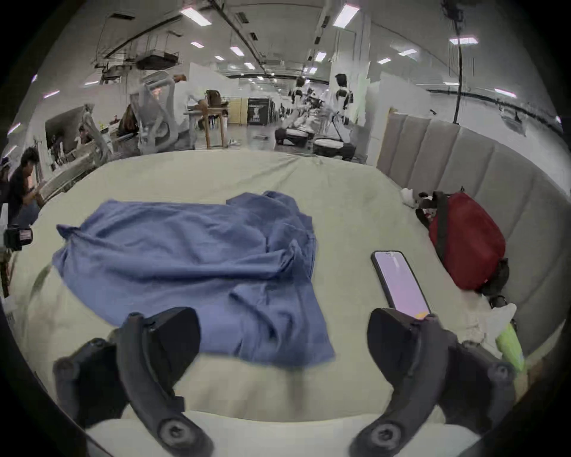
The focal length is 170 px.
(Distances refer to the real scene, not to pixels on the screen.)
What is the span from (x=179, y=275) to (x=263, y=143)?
12.159 feet

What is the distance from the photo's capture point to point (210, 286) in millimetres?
202

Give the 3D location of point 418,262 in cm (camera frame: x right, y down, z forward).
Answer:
(28.6, 7.3, 28.8)

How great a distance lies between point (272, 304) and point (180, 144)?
5.047 feet

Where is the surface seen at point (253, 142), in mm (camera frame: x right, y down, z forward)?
(-717, -1914, 3403)

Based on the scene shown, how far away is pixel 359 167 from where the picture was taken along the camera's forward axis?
78.8cm

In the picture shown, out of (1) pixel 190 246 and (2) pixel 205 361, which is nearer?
(2) pixel 205 361

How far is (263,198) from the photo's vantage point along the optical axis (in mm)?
333

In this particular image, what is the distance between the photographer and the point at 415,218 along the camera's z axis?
17.24 inches

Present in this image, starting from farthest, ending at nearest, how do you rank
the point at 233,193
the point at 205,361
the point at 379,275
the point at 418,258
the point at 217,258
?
the point at 233,193
the point at 418,258
the point at 379,275
the point at 217,258
the point at 205,361

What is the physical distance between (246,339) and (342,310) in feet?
0.429

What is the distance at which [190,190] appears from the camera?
0.424m

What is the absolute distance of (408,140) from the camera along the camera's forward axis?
21.70 inches

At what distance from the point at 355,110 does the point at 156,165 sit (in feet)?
11.138

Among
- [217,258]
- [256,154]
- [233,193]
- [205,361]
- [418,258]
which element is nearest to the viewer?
[205,361]

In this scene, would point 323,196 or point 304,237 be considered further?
point 323,196

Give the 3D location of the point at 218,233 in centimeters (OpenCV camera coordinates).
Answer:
(-11.4, 0.7, 27.5)

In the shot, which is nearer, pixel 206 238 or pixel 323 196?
pixel 206 238

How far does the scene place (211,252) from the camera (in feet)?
0.768

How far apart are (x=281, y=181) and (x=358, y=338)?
0.454m

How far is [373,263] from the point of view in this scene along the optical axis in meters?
0.276

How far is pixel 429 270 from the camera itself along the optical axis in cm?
26.9

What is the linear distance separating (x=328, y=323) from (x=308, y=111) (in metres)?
3.832
